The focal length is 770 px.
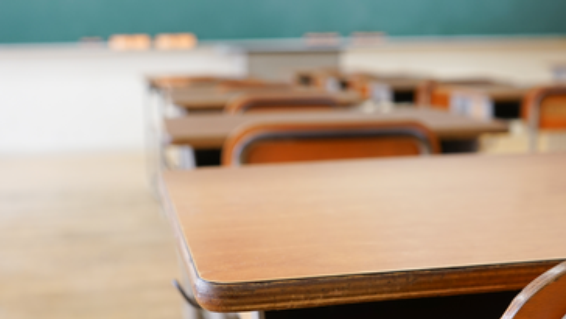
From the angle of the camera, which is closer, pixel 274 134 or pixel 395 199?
pixel 395 199

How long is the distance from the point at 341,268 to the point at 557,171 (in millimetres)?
682

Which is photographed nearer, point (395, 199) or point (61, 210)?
point (395, 199)

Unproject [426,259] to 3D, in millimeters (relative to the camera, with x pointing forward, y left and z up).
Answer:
(683, -128, -89)

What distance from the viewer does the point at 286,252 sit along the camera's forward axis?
710 millimetres

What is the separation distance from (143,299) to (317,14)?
5.11 m

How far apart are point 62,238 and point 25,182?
76.7 inches

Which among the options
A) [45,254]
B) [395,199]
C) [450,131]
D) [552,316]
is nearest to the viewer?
[552,316]

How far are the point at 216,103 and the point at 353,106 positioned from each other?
0.50m

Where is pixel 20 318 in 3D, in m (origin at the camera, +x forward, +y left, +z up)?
(2.76, 0.95, -0.58)

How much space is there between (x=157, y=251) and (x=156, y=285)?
0.57 metres

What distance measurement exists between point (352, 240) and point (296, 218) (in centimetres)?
12

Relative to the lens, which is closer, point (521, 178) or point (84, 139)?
point (521, 178)

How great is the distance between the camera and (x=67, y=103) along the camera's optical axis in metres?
7.39

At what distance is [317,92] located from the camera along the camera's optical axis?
291 cm

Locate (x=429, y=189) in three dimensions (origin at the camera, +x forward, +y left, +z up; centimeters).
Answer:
(107, -20, -4)

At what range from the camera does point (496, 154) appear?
1.40 m

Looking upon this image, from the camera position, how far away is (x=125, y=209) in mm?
4673

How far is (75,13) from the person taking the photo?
714 centimetres

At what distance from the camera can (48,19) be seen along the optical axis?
7111 millimetres

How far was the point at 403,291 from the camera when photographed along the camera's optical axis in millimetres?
642

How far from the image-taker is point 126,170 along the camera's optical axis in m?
6.17

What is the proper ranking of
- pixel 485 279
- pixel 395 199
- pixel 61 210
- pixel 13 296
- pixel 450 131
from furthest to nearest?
1. pixel 61 210
2. pixel 13 296
3. pixel 450 131
4. pixel 395 199
5. pixel 485 279
